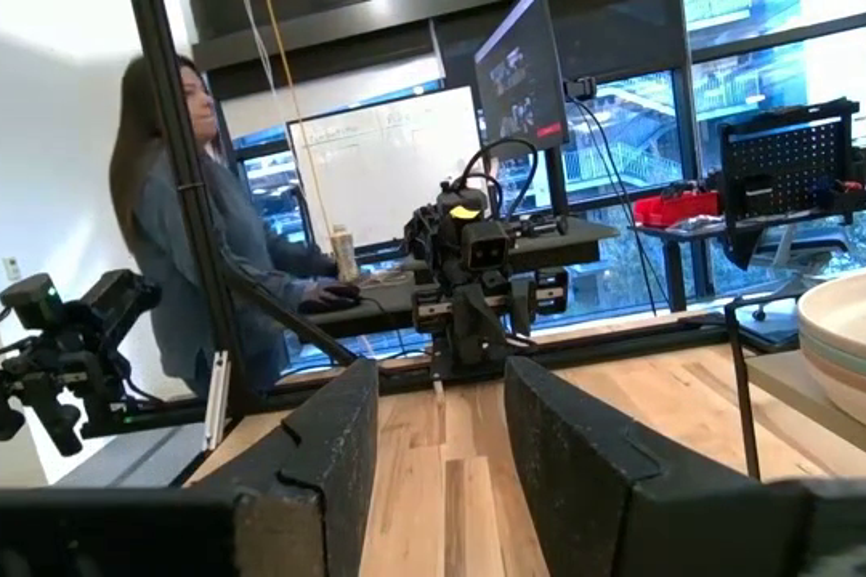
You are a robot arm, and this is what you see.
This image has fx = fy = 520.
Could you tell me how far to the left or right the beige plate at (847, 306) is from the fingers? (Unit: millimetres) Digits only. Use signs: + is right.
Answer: 230
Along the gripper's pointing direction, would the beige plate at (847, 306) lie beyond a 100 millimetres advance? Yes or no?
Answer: yes
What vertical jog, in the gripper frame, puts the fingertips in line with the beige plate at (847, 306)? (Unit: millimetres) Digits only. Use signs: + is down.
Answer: 50
